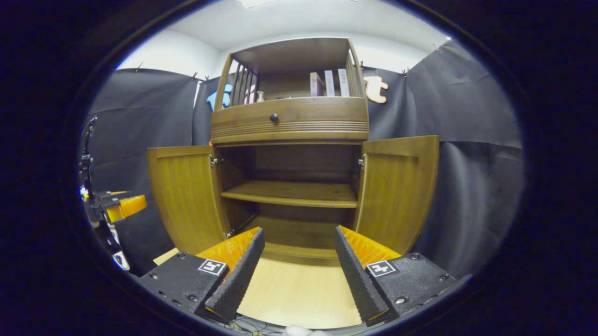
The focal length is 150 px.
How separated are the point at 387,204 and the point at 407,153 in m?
0.126

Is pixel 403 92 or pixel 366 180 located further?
pixel 403 92

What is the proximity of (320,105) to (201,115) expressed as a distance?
1003mm

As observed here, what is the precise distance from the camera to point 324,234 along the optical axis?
67.4 centimetres

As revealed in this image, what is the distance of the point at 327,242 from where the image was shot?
61.1 cm

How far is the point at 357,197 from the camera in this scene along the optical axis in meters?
0.452

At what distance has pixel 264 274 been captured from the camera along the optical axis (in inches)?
18.77

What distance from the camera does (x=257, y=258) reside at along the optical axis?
11.2 centimetres

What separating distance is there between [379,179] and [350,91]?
0.513 metres

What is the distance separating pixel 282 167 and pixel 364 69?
1.028m

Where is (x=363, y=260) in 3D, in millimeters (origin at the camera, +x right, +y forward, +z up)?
(45, 81, -72)

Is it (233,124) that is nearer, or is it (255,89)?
(233,124)

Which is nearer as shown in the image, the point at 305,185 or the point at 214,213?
the point at 214,213

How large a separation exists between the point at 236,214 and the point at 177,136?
0.826 meters

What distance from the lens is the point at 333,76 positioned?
59.0 cm

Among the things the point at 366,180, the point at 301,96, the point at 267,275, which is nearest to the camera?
the point at 366,180

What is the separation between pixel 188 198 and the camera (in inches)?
14.82

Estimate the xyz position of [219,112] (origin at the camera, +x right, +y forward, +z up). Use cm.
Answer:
(-30.4, 46.2, 25.5)

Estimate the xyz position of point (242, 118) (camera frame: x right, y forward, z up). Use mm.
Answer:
(-195, 450, 204)

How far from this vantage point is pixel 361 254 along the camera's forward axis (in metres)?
0.090

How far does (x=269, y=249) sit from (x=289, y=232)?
178mm

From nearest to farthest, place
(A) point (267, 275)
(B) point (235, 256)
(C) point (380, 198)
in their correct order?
(B) point (235, 256) → (C) point (380, 198) → (A) point (267, 275)

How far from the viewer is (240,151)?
2.237 feet
